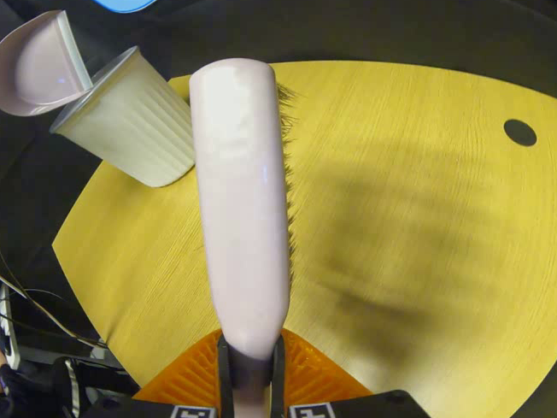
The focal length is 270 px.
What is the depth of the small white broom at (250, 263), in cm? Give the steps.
Physical size ≈ 3.3 cm
Opposite edges: (207, 266), (289, 262)
Size in the image = sqrt((289 - 207)^2 + (266 - 262)^2) = 82 px
Depth = focal length * physical size / size in the image = 270 * 3.3 / 82 = 10.9 cm
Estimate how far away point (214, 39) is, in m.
0.548
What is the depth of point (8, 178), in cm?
81.0
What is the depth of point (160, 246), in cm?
46.8
